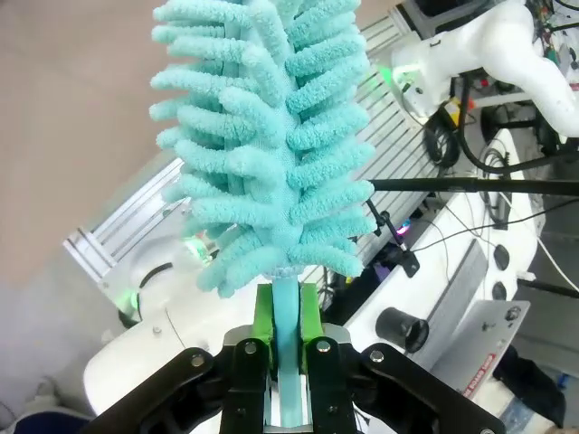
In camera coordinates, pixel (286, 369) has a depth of five inches.
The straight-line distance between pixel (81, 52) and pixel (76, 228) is eleven inches.
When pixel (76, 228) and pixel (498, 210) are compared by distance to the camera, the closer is pixel (76, 228).
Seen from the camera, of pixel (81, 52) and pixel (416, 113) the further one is pixel (416, 113).
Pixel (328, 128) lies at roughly four inches from the camera.
